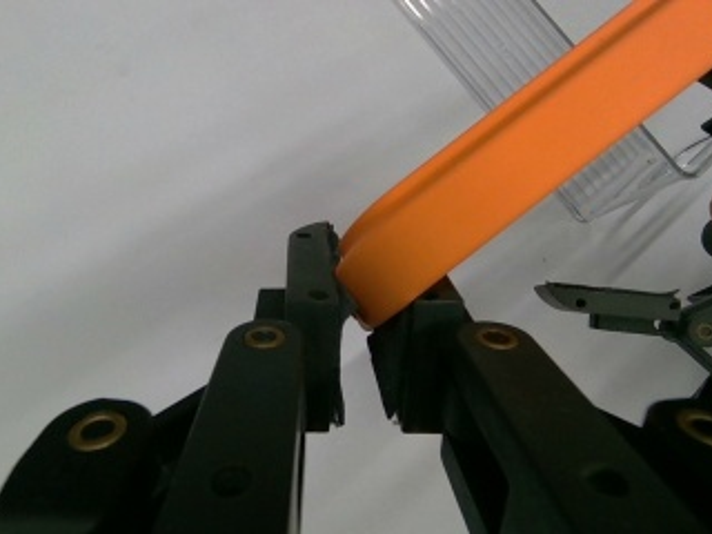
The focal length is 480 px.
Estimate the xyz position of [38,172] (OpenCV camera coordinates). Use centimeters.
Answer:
(-16.4, -4.9, 23.7)

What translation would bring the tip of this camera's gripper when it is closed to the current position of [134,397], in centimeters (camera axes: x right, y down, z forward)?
(-10.8, 6.0, 11.2)

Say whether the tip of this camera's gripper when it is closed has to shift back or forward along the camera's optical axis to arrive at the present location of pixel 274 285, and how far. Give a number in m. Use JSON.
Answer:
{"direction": "forward", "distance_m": 0.146}

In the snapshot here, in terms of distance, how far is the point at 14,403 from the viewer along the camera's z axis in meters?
0.208

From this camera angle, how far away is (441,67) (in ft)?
1.079

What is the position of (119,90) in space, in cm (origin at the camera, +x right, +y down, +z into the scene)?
(-13.3, -10.0, 26.1)

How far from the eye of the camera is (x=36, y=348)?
8.52 inches

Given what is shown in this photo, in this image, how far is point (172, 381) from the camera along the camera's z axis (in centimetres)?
23.0

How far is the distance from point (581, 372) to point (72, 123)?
12.75 inches

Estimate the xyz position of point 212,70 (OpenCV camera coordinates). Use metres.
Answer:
(-0.085, -0.117, 0.280)

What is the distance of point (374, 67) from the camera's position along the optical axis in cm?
31.4

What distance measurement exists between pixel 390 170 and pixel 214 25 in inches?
5.49

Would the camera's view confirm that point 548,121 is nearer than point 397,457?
Yes

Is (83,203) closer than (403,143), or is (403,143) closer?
(83,203)

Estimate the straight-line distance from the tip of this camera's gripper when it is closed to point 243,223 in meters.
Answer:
0.165

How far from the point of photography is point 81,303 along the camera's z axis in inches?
8.95

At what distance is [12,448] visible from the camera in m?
0.204

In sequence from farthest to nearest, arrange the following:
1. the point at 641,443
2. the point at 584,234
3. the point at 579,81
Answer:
the point at 584,234, the point at 579,81, the point at 641,443

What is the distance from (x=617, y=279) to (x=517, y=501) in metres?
0.305

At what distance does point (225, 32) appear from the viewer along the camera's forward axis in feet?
0.950

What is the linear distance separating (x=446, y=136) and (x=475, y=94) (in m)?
0.042

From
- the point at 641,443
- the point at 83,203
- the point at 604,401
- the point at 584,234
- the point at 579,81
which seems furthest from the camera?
the point at 584,234

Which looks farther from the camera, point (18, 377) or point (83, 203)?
point (83, 203)

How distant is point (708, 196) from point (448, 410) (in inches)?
14.81

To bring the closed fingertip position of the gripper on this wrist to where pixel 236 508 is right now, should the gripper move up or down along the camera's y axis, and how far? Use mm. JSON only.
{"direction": "down", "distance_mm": 22}

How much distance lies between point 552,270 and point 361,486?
0.575 ft

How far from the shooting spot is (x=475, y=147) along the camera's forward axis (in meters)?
0.089
